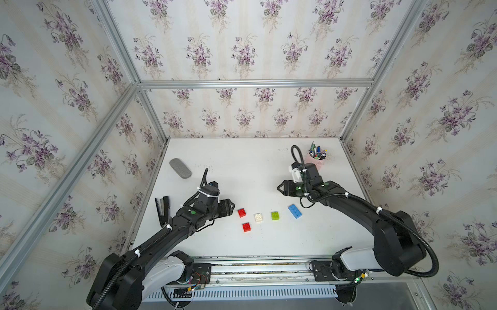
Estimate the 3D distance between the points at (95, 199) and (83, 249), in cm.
17.0
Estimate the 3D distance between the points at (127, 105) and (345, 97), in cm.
110.3
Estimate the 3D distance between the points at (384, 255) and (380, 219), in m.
0.083
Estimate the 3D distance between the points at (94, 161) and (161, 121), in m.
0.484
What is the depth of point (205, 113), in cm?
111.6
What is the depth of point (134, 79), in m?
0.910
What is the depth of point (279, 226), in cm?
87.0
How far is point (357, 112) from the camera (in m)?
1.095
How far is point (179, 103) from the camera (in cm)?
106.3
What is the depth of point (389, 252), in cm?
43.4
